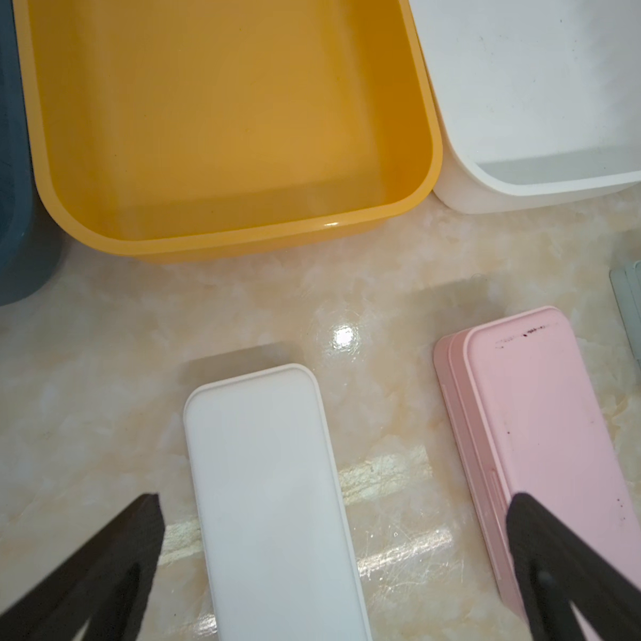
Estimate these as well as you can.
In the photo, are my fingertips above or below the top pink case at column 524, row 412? below
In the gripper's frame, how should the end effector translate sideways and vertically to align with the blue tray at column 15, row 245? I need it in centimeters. left: 16.8, up: 3.2
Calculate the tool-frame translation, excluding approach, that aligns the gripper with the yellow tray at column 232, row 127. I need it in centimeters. left: 8.5, up: 8.2
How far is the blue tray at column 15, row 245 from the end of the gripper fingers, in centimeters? 20.9
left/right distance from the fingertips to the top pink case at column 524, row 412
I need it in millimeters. right: 123
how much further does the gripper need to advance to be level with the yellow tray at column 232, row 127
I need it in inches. 10.3
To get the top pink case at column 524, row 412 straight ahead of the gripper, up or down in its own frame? down
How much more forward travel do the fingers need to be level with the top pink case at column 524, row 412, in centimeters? 12.0
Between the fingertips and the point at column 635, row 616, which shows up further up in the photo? the fingertips
